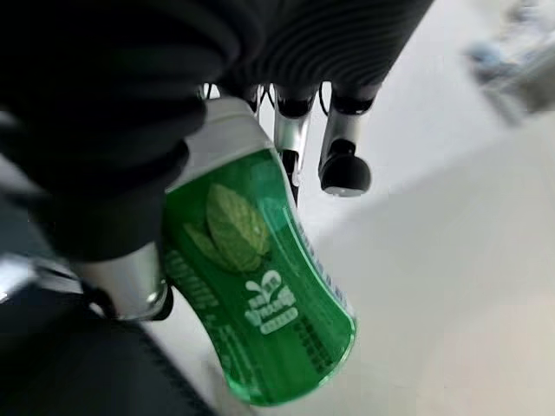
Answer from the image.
3D distance between the surface at (408,34) and the surface at (252,130) (inches) ... 2.0
3D distance between the surface at (207,212) and the surface at (152,298) (inches) ... 1.2
3D distance between the surface at (279,126) and the surface at (210,218) (inches) ... 3.3
the surface at (252,130) depth (inches) ... 3.7
